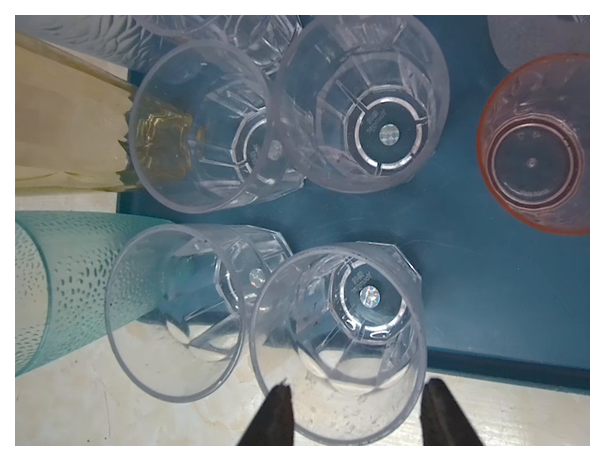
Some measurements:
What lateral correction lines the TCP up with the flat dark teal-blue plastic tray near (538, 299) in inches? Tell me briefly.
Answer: Probably 4.3 inches to the right.
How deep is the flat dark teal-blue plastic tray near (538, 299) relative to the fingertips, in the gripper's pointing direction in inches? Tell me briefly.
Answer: About 4.9 inches.
